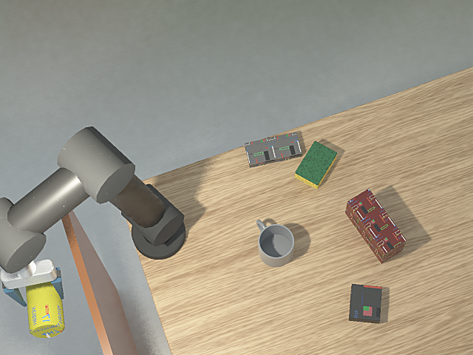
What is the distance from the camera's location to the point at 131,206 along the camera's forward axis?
7.009 ft

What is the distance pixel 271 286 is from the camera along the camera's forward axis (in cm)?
247.9

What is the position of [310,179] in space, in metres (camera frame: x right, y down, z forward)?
(0.186, 0.005, 2.538)

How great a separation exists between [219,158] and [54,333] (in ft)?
2.152

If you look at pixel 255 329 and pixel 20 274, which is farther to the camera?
pixel 255 329

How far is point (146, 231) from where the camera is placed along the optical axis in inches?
92.60

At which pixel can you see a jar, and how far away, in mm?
(44, 310), 2191 mm

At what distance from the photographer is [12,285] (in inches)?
83.15

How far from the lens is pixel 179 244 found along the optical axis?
249.2 centimetres

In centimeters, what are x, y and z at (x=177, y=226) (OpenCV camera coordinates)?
(-14.2, 11.8, 240.8)

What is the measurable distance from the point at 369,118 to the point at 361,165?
134 mm

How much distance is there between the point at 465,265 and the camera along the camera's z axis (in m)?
2.482

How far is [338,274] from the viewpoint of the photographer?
248.5 cm

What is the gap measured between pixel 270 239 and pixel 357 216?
22.9 centimetres

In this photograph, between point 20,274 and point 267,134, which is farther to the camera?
point 267,134

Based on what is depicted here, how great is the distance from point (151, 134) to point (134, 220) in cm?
135.3

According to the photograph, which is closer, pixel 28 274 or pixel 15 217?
pixel 15 217

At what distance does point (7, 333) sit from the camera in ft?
10.988
